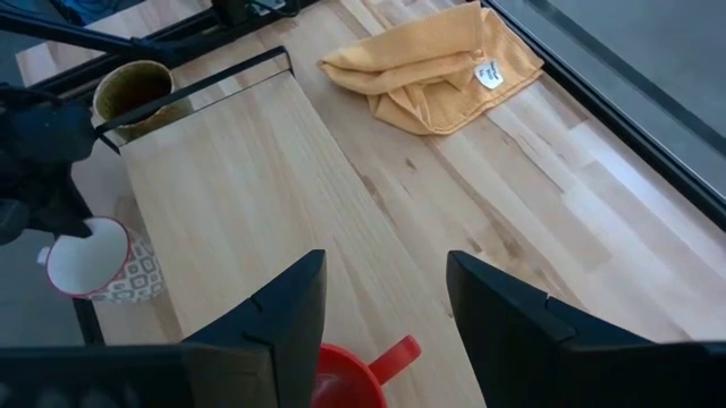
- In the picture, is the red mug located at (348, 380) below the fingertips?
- yes
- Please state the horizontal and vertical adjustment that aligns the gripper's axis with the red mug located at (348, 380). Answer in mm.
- left 18 millimeters and down 119 millimeters
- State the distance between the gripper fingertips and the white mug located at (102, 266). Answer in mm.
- ~389 millimeters
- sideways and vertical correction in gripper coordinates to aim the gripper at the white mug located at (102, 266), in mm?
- left 278 millimeters and down 139 millimeters
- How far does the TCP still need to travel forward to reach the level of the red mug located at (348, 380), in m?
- ~0.071 meters
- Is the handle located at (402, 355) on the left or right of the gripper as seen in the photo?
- right
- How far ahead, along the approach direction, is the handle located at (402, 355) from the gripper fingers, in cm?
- ~7.7 centimeters
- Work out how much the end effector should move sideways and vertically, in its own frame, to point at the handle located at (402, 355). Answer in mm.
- right 13 millimeters and down 106 millimeters
